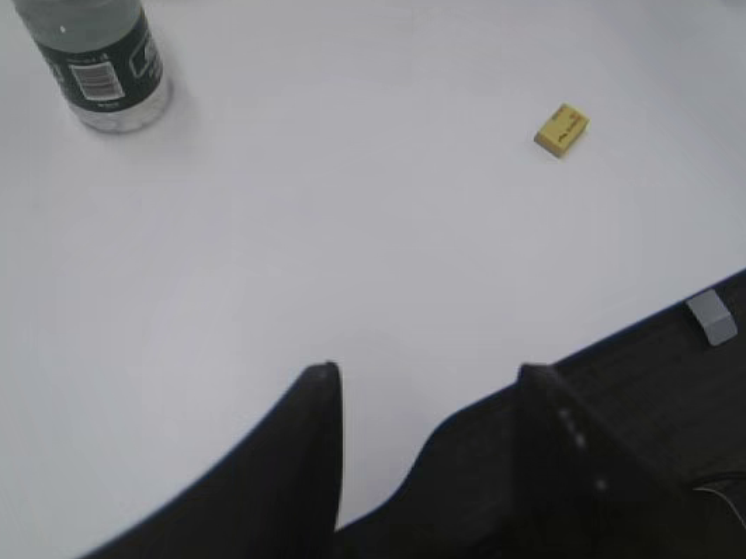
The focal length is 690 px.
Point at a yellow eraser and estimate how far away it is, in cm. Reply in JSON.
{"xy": [566, 127], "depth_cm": 45.0}
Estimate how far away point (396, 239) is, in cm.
41.5
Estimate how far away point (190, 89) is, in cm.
45.1
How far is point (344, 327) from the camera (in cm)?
38.7
